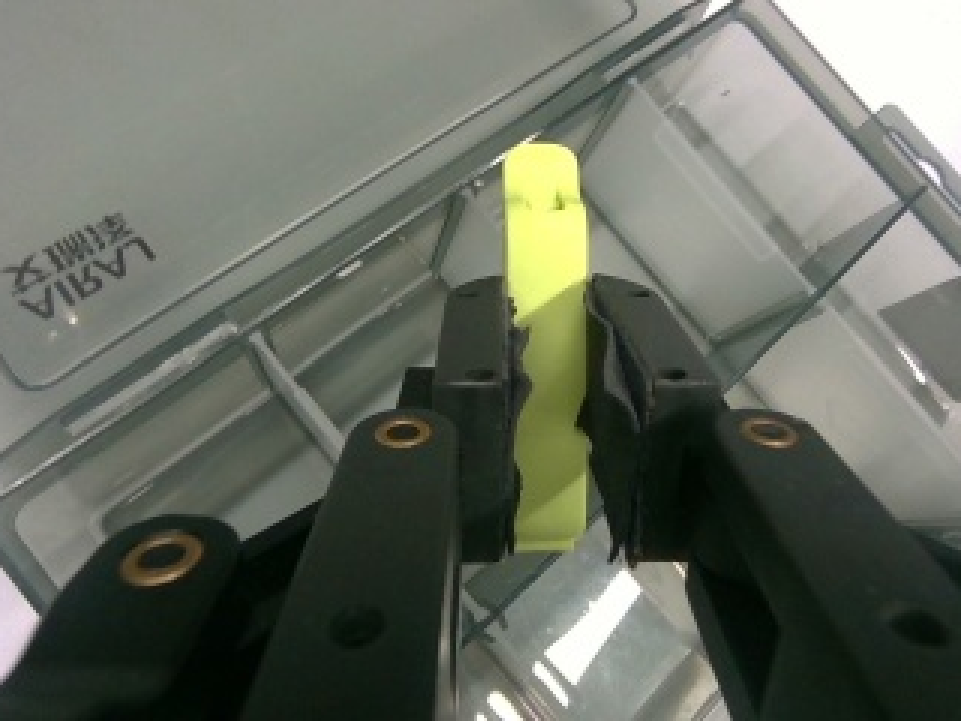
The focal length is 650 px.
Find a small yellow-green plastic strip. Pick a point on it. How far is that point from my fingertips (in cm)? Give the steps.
Where the fingertips would meet: pixel (561, 397), depth ≈ 11.2 cm
Small yellow-green plastic strip: pixel (548, 247), depth ≈ 9.2 cm
Ahead = object depth − fingertip depth = 9.2 − 11.2 = -2.0 cm
Right of the fingertips ≈ -0.4 cm
Down from the fingertips ≈ -2.2 cm
Distance = √(ahead² + right² + down²) = √((-2.0)² + (-0.4)² + (-2.2)²) = 3.0 cm
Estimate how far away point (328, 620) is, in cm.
5.2
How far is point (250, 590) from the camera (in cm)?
6.6
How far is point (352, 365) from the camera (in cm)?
15.2
